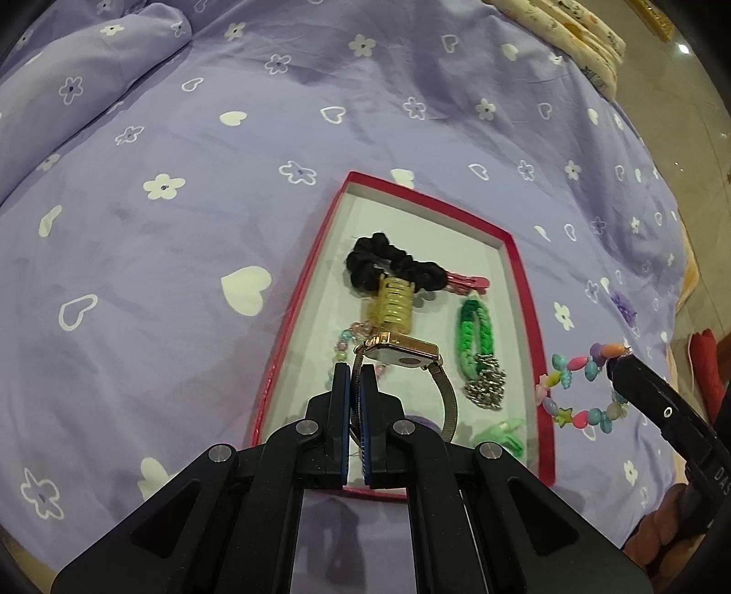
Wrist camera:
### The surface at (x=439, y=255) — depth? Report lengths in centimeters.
28cm.

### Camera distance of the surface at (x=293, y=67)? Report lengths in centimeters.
33cm.

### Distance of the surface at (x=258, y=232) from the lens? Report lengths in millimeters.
220mm.

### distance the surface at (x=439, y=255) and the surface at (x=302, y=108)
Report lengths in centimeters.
28cm.

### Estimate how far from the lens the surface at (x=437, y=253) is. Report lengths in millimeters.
280mm.

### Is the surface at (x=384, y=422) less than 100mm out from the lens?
Yes.

